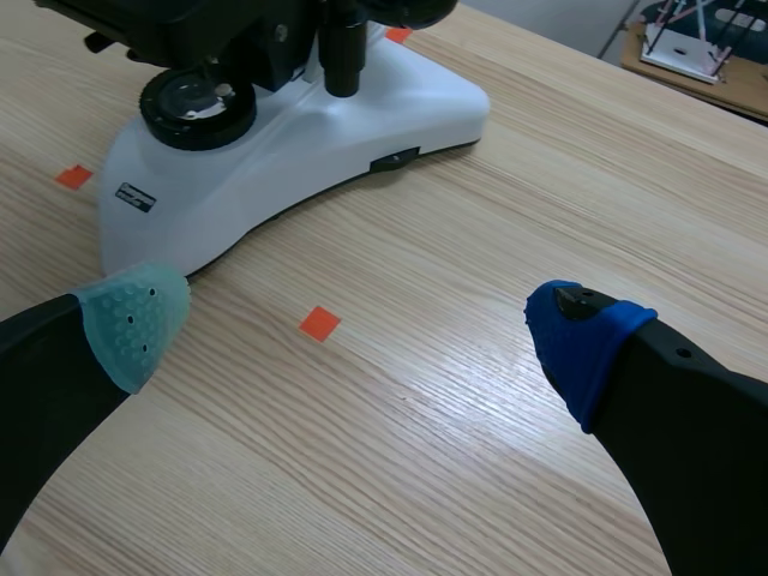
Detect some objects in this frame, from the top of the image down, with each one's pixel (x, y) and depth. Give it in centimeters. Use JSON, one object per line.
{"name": "orange tape square", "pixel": [400, 35], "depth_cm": 46.8}
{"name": "white metal stand", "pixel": [672, 51], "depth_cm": 101.1}
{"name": "white microscope", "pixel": [261, 108], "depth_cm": 28.1}
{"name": "orange tape square", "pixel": [73, 178], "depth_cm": 33.5}
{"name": "orange tape square", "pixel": [321, 323], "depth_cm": 30.0}

